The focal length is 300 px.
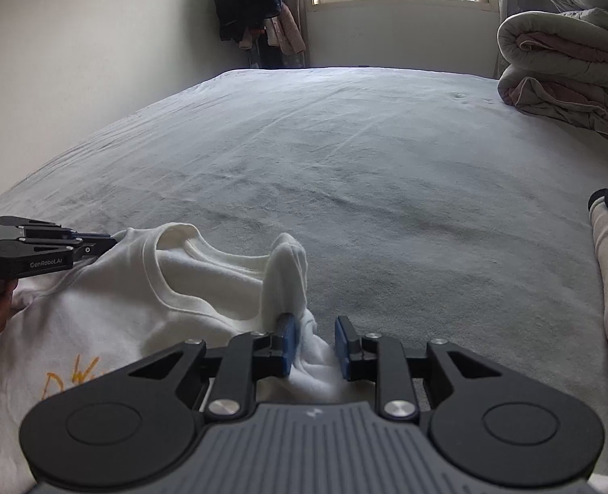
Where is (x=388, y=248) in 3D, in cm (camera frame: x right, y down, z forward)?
(6.1, 0.1, 21.3)

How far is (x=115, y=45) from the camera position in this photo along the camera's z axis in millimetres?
1283

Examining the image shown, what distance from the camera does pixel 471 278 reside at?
17.6 cm

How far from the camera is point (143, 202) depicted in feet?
1.119

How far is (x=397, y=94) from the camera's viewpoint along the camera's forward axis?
2.028 feet

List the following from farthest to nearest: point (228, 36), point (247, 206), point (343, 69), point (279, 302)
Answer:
point (228, 36) → point (343, 69) → point (247, 206) → point (279, 302)

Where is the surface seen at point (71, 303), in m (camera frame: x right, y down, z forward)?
(-0.207, 0.049, 0.204)

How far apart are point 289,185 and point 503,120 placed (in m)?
0.434

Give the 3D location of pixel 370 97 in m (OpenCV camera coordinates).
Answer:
(0.147, -0.337, 0.605)

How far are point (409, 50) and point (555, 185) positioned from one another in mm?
2066

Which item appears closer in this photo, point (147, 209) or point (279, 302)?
point (279, 302)

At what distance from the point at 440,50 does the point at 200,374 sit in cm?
231.8

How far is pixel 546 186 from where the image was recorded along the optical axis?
24.8cm

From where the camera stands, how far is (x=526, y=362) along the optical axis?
0.122 meters

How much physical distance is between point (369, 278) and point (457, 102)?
22.57 inches

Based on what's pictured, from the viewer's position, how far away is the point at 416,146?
0.356 meters

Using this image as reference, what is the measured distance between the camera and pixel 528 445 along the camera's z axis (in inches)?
1.38

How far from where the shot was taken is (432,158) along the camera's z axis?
32.0 centimetres

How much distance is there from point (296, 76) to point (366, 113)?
28.67 inches

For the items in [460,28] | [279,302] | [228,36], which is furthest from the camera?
[228,36]

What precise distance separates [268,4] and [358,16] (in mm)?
675

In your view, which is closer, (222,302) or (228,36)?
(222,302)
